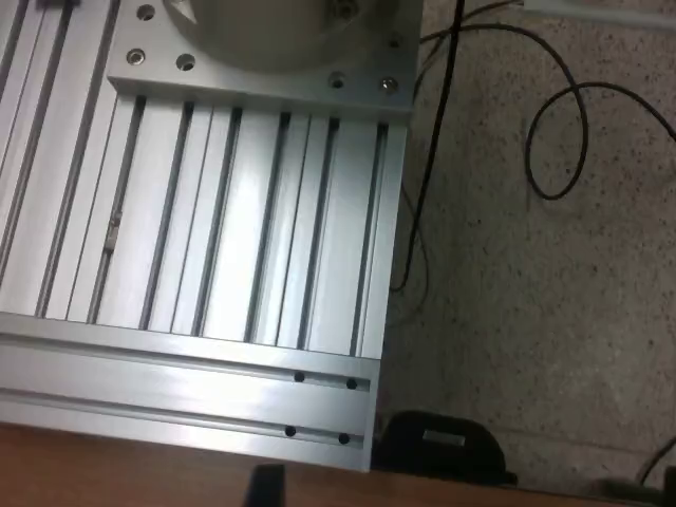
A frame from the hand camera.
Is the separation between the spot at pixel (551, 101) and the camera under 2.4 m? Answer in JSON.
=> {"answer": true}
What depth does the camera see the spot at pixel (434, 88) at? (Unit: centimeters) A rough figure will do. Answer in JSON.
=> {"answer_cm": 124}
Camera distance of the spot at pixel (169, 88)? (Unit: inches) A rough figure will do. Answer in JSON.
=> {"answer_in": 15}
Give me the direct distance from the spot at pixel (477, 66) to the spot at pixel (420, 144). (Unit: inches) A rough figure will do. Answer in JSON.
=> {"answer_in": 8}
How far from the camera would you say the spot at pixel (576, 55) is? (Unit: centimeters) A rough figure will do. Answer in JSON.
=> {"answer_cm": 127}
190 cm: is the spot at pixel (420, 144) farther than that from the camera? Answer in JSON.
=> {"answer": false}
